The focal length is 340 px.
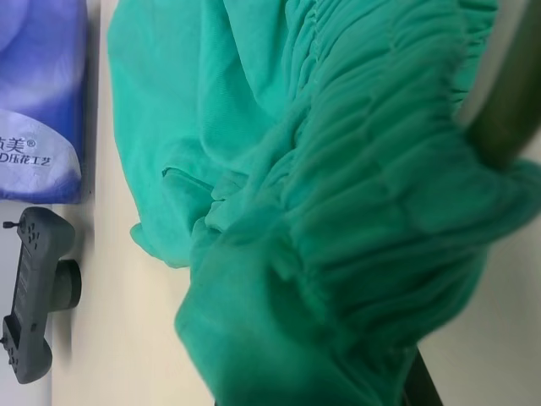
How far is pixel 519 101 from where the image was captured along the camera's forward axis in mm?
83

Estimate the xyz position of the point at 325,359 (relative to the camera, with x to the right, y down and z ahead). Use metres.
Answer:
(0.011, 0.030, 0.064)

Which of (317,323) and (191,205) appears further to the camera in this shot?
(191,205)

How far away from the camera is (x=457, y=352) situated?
0.379 feet

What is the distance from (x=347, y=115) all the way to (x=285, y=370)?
2.54 inches

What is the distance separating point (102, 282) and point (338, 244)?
13.72 inches

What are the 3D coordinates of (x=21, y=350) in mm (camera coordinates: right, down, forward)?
(-287, 170, 379)

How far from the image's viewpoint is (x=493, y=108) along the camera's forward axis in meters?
0.085

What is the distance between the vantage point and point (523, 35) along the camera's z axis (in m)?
0.082

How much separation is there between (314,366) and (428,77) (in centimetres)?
7.6

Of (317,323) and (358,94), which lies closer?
(317,323)

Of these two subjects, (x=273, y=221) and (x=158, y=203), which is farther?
(x=158, y=203)

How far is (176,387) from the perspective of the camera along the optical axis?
24.7 centimetres

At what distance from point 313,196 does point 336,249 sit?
1.5cm

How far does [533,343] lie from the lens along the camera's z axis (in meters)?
0.101

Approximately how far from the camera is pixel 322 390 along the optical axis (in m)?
0.060

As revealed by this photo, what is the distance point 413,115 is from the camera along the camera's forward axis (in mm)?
83

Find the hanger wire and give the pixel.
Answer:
[507,101]
